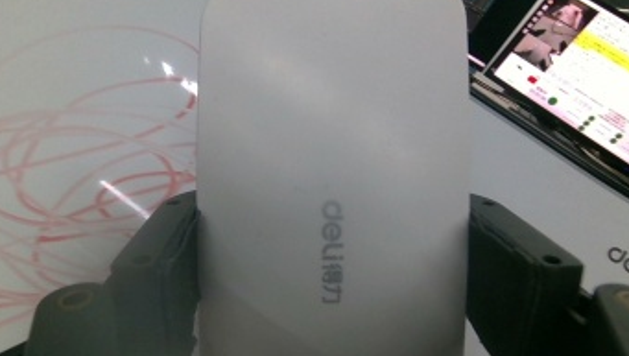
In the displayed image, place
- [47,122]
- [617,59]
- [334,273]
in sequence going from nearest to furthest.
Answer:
1. [334,273]
2. [47,122]
3. [617,59]

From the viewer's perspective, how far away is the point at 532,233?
0.080m

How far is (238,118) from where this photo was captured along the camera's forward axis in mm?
86

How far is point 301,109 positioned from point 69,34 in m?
0.130

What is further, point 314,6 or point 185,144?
point 185,144

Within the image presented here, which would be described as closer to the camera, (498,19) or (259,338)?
(259,338)

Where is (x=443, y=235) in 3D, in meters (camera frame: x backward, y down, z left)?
(-0.087, 0.012, -0.027)

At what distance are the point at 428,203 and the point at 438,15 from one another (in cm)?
4.1

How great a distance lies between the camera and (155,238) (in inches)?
2.92

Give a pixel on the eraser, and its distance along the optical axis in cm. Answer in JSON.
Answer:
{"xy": [332, 185], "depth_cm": 8.4}

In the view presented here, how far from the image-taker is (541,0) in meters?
1.392

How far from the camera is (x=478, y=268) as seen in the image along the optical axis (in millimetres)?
85

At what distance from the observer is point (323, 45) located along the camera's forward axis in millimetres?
87

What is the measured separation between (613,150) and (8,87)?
1.755 m

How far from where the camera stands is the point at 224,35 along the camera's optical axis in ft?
0.293

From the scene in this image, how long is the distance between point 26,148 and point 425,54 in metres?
0.149

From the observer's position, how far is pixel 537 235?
3.10 inches

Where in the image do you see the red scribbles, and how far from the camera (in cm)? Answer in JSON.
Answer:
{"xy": [37, 185], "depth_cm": 14.5}

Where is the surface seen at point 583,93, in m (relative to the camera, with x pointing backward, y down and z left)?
(-1.431, -0.288, -0.915)
